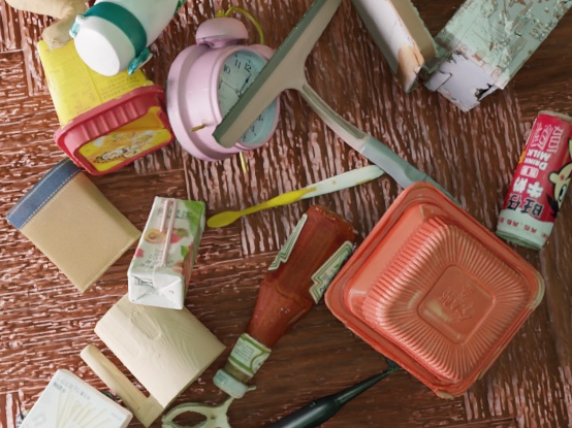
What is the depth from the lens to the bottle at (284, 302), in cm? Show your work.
Edge pixels: (339, 216), (222, 390)
Physical size across the line of sight ~ 20.8 cm
Apparent size = sqrt((339 - 222)**2 + (390 - 216)**2) = 210 px
Focal length ~ 950 px
Distance from the camera = focal length * physical size / apparent size = 950 * 20.8 / 210 = 94.1 cm
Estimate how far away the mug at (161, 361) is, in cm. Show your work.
Edge pixels: (110, 391), (191, 312)
Physical size across the line of sight ~ 11.2 cm
Apparent size = sqrt((191 - 110)**2 + (391 - 312)**2) = 113 px
Distance from the camera = focal length * physical size / apparent size = 950 * 11.2 / 113 = 94.2 cm
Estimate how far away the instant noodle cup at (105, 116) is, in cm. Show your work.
Edge pixels: (55, 136), (173, 136)
Physical size across the line of sight ~ 11.8 cm
Apparent size = 173 - 55 = 118 px
Distance from the camera = focal length * physical size / apparent size = 950 * 11.8 / 118 = 95.0 cm
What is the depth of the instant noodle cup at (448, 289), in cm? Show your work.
Edge pixels: (365, 238), (505, 348)
Physical size across the line of sight ~ 17.4 cm
Apparent size = sqrt((505 - 365)**2 + (348 - 238)**2) = 178 px
Distance from the camera = focal length * physical size / apparent size = 950 * 17.4 / 178 = 92.9 cm
